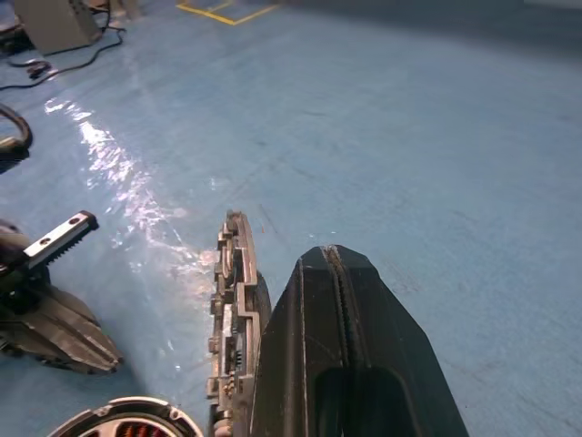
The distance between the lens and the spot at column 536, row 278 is 7.4 inches.
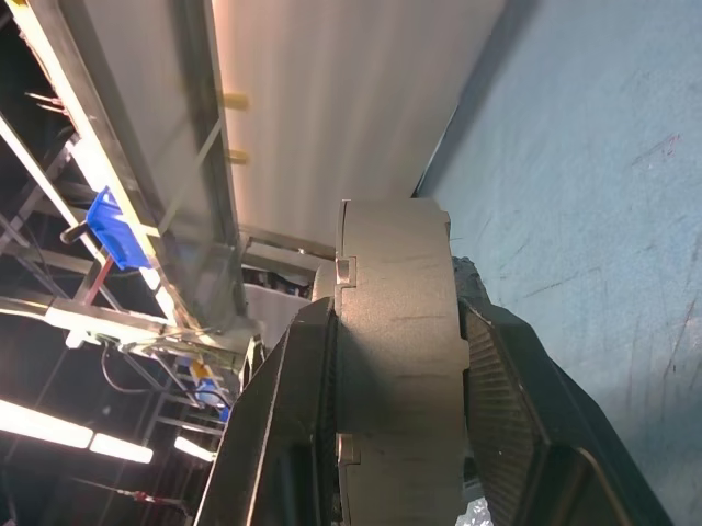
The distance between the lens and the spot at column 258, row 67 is 28.5 inches.
